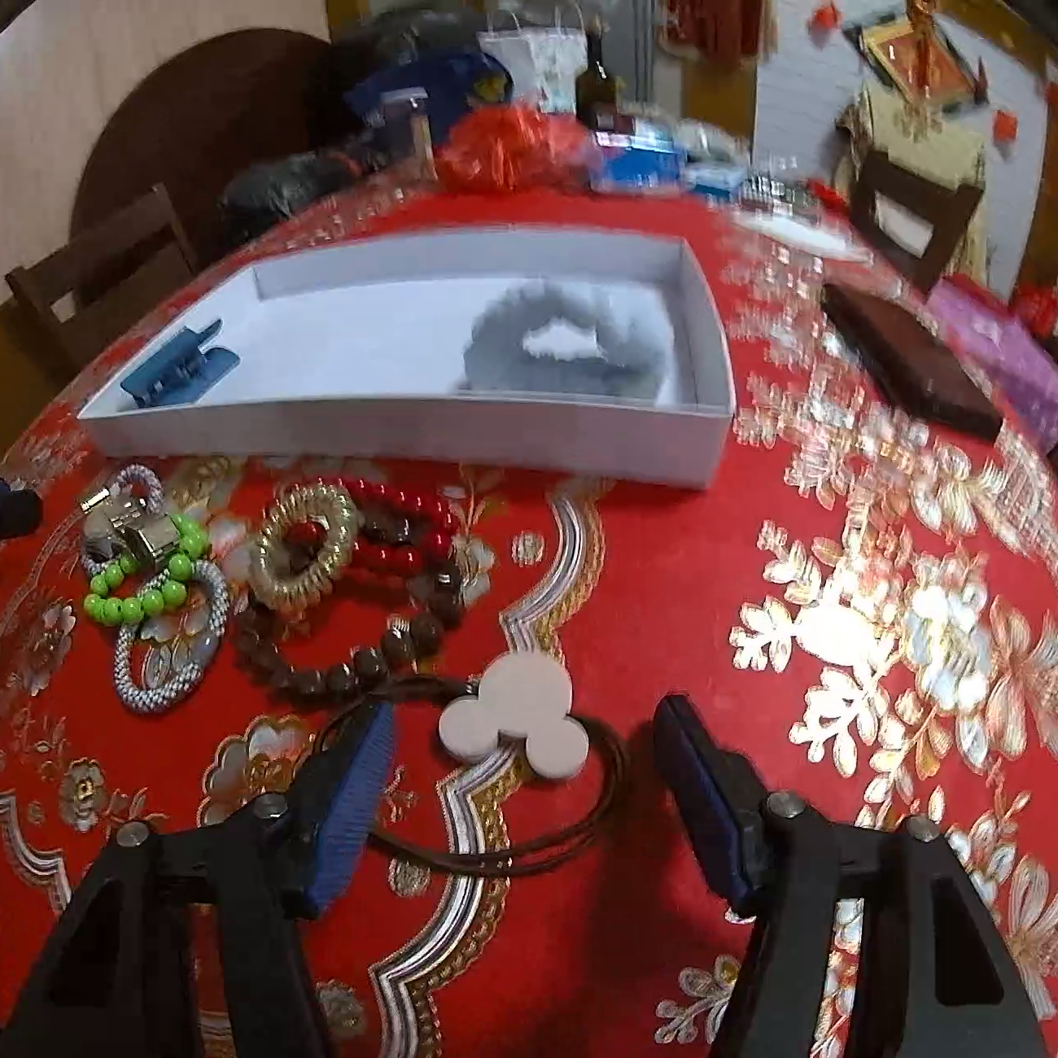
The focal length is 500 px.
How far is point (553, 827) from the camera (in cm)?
11.0
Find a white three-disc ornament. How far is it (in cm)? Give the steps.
Pixel: (526, 692)
Edge pixels: (459, 698), (578, 722)
Span in pixels = sqrt((578 - 459)^2 + (722 - 698)^2) = 121 px
Real span: about 3.0 cm
Distance from the camera = focal length * real span / span in pixels = 500 * 3.0 / 121 = 12.4 cm
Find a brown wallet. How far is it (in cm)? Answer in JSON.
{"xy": [915, 369], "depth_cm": 19.6}
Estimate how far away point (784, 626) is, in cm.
13.7
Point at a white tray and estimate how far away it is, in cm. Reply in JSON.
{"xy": [349, 339], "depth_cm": 25.7}
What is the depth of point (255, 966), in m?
0.04
